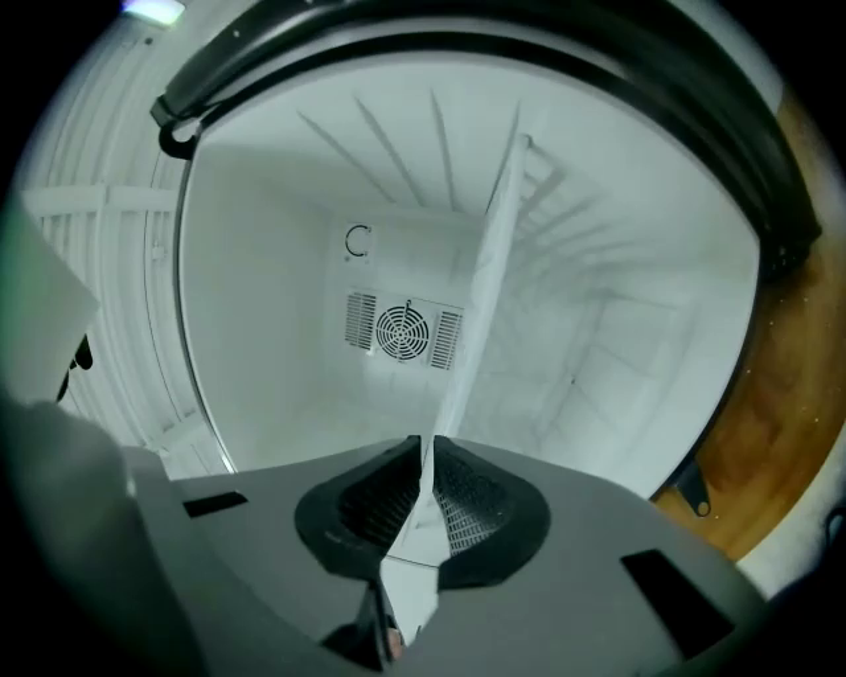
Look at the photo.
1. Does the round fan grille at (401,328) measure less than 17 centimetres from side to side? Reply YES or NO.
YES
